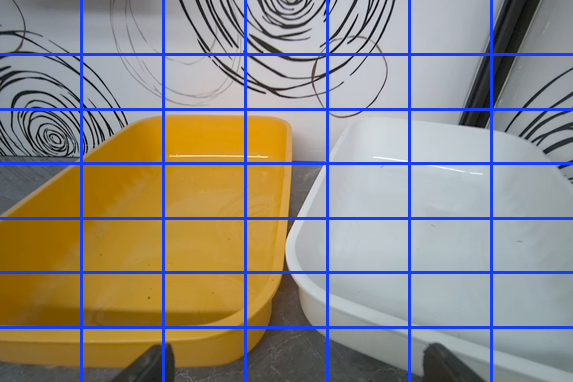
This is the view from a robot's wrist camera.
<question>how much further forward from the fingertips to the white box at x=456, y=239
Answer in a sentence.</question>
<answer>That'd be 8.0in.</answer>
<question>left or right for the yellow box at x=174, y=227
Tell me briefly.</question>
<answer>The yellow box at x=174, y=227? left.</answer>
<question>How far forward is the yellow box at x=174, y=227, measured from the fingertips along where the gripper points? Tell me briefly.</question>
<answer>Roughly 8.4in.</answer>
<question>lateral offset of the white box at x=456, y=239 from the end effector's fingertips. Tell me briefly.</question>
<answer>Just about 7.5in to the right.</answer>
